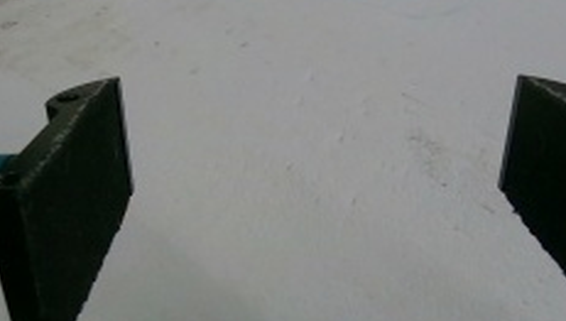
Operator: Which is nearer to us in this shot, the spot at pixel (226, 170) or the spot at pixel (72, 273)? Reply in plain English.
Robot: Looks like the spot at pixel (72, 273).
Operator: What's the distance from my viewpoint to the spot at pixel (265, 74), in cm? Reply in plain English.
Robot: Roughly 25.2cm from the viewpoint.
Operator: Let me know the depth of the spot at pixel (309, 20). Measure in cm. Reply in plain English.
Robot: I'd estimate 28.6cm.
Operator: In terms of distance to the camera, which is greater: the spot at pixel (148, 118) or the spot at pixel (471, 30)? Reply in plain English.
Robot: The spot at pixel (471, 30) sits farther back.
